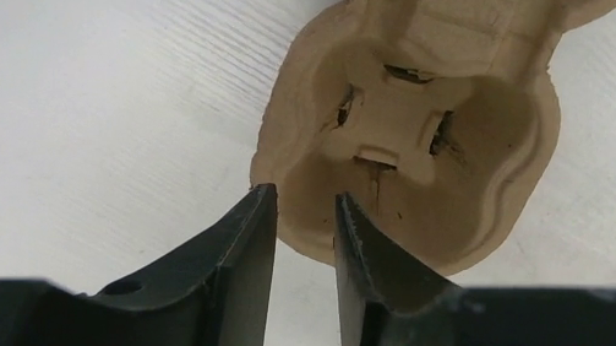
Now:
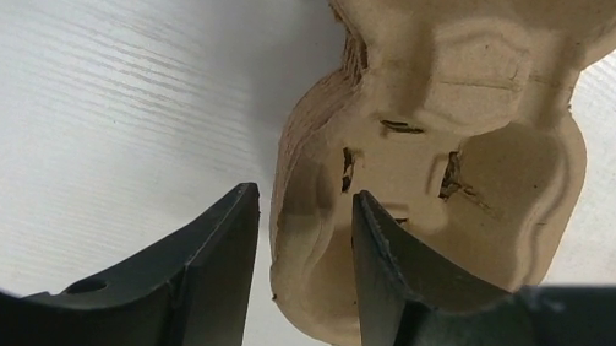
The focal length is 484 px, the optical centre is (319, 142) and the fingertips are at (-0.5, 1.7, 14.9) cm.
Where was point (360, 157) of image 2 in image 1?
[360, 95]
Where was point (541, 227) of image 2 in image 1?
[508, 185]
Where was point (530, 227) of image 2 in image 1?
[498, 184]
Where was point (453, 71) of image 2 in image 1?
[436, 6]
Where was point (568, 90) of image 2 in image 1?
[548, 51]
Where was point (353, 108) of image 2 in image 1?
[343, 23]
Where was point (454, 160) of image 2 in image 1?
[449, 118]
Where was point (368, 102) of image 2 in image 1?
[357, 21]
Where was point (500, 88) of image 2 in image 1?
[479, 32]
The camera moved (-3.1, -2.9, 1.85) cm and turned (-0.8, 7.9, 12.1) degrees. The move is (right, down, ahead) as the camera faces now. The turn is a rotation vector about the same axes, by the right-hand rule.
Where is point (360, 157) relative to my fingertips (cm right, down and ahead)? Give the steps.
Match in image 1: (360, 95)
Lens distortion: small
With the camera's turn undone = (360, 95) rotated by (0.8, -7.9, -12.1) degrees = (282, 88)
Disparity in x = 282 − 360 = -78 px
Pixels from centre = 282 − 319 = -37 px
Depth = (focal length × move right − pixels from centre × move ahead) / disparity = (484 × (-3.1) − (-37) × 1.85) / (-78) = (-1500.4 − (-68.45)) / (-78) = -1431.95 / (-78) = 18.4 cm
Right of the camera = (x − centre x) × depth / focal length = (360 − 319) × 18.4 / 484 = 1.6 cm
Down from the camera = (y − centre y) × depth / focal length = (157 − 142) × 18.4 / 484 = 0.6 cm
Offset = (right, down, depth) − fingertips = (1.6, 0.6, 18.4) − (-0.5, 1.7, 14.9) = (2.1, -1.1, 3.5) cm
Is that point where the fingertips would close? no
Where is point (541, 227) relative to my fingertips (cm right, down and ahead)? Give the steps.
Match in image 1: (508, 185)
Lens distortion: small
With the camera's turn undone = (508, 185) rotated by (0.8, -7.9, -12.1) degrees = (439, 145)
Disparity in x = 439 − 541 = -102 px
Pixels from centre = 439 − 319 = 120 px
Depth = (focal length × move right − pixels from centre × move ahead) / disparity = (484 × (-3.1) − 120 × 1.85) / (-102) = (-1500.4 − 222) / (-102) = -1722.4 / (-102) = 16.9 cm
Right of the camera = (x − centre x) × depth / focal length = (541 − 319) × 16.9 / 484 = 7.8 cm
Down from the camera = (y − centre y) × depth / focal length = (227 − 142) × 16.9 / 484 = 3.0 cm
Offset = (right, down, depth) − fingertips = (7.8, 3.0, 16.9) − (-0.5, 1.7, 14.9) = (8.3, 1.3, 2.0) cm
Is that point where the fingertips would close? no
